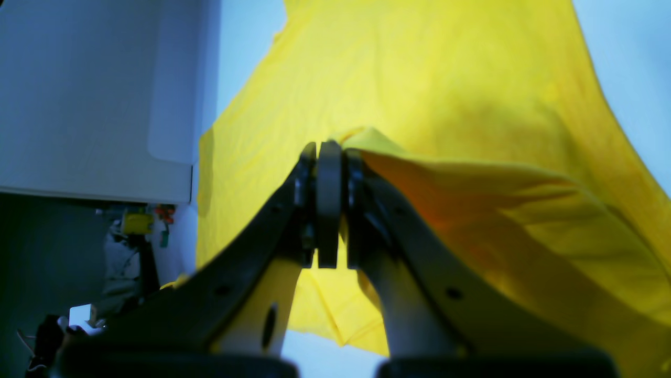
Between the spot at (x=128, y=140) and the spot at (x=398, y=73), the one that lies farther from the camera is the spot at (x=128, y=140).
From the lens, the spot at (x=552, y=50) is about 15.4cm away.
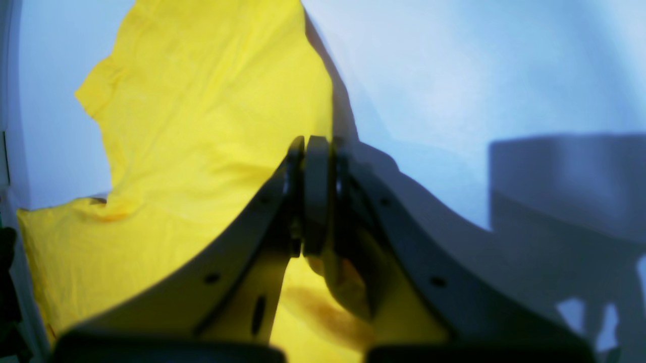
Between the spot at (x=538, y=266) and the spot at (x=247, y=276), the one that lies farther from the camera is the spot at (x=538, y=266).
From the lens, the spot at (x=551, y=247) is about 8.5cm away.
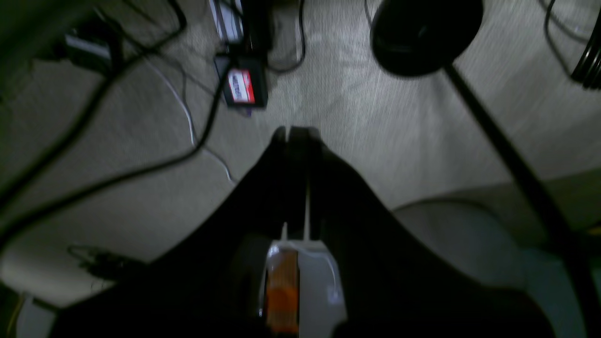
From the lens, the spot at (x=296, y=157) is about 9.6cm away.
